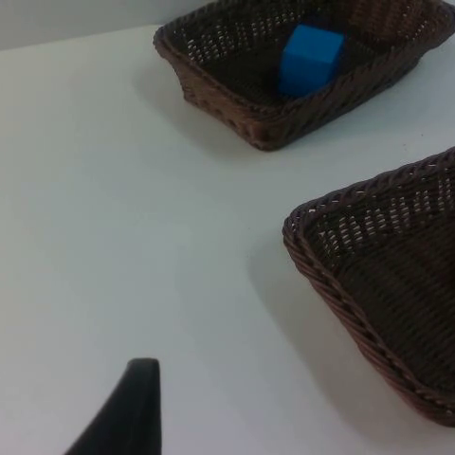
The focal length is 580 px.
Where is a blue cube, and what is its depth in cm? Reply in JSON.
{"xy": [310, 59], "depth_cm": 57.0}
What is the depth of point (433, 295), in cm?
45.7
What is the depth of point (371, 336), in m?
0.38
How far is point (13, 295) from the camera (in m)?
0.48
